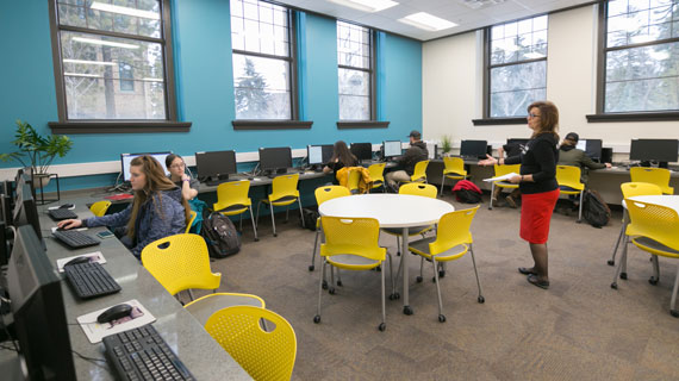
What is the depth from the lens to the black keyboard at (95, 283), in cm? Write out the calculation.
Edge pixels: (65, 280), (116, 281)
True size parallel to the image plane ~ 21.5 cm
Size in pixels = sqrt((116 - 65)**2 + (281 - 280)**2) = 51 px
Focal length ~ 400 px
Distance from the camera = focal length * true size / size in pixels = 400 * 21.5 / 51 = 168.6 cm
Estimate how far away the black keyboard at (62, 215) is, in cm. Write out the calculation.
Edge pixels: (49, 216), (74, 212)
True size parallel to the image plane ~ 19.9 cm
Size in pixels = sqrt((74 - 49)**2 + (216 - 212)**2) = 25 px
Distance from the camera = focal length * true size / size in pixels = 400 * 19.9 / 25 = 318.4 cm
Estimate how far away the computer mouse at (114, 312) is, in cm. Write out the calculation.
Edge pixels: (96, 320), (132, 306)
True size parallel to the image plane ~ 13.2 cm
Size in pixels = sqrt((132 - 96)**2 + (320 - 306)**2) = 39 px
Distance from the camera = focal length * true size / size in pixels = 400 * 13.2 / 39 = 135.4 cm
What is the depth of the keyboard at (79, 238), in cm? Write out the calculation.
Edge pixels: (52, 234), (100, 243)
True size parallel to the image plane ~ 28.3 cm
Size in pixels = sqrt((100 - 52)**2 + (243 - 234)**2) = 49 px
Distance from the camera = focal length * true size / size in pixels = 400 * 28.3 / 49 = 231.0 cm
